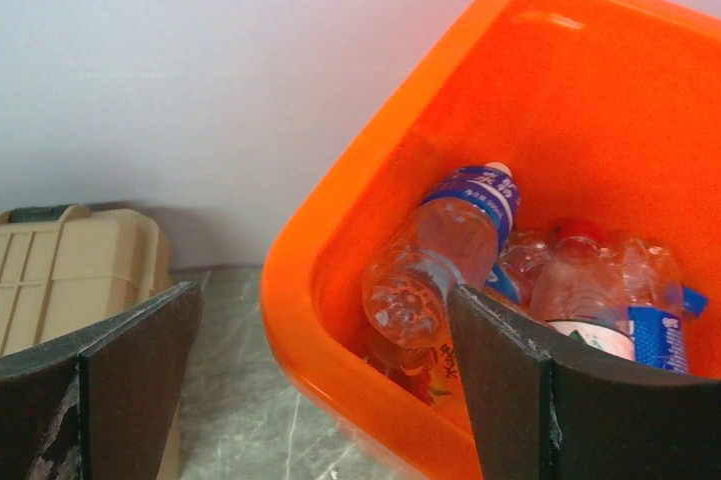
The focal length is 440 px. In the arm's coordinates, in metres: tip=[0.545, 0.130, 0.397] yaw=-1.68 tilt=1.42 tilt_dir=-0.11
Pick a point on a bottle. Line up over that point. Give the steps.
Bottle: pixel (441, 252)
Where the gripper would land: (325, 307)
Error right in the image ≈ 0.065 m
Error up in the image ≈ 0.065 m
Image right, in the arm's axes = (cos(yaw), sin(yaw)) = (cos(-1.68), sin(-1.68)) = (-0.109, -0.994)
Image up, in the arm's axes = (-sin(yaw), cos(yaw)) = (0.994, -0.109)
Move = error right · image right + error up · image up = 0.065 · (-0.109, -0.994) + 0.065 · (0.994, -0.109) = (0.058, -0.072) m
Goal = tip + move = (0.545, 0.130) + (0.058, -0.072) = (0.603, 0.058) m
Distance to move = √(0.058² + (-0.072)²) = 0.092 m
Lined up already (within 0.02 m)? 0.092 ≥ 0.02, so no
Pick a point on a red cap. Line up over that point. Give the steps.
Red cap: pixel (576, 227)
Where the gripper would land: (325, 307)
Error right in the image ≈ 0.204 m
Error up in the image ≈ 0.135 m
Image right, in the arm's axes = (cos(yaw), sin(yaw)) = (cos(-1.68), sin(-1.68)) = (-0.109, -0.994)
Image up, in the arm's axes = (-sin(yaw), cos(yaw)) = (0.994, -0.109)
Move = error right · image right + error up · image up = 0.204 · (-0.109, -0.994) + 0.135 · (0.994, -0.109) = (0.112, -0.217) m
Goal = tip + move = (0.545, 0.130) + (0.112, -0.217) = (0.657, -0.087) m
Distance to move = √(0.112² + (-0.217)²) = 0.244 m
Lined up already (within 0.02 m)? 0.244 ≥ 0.02, so no
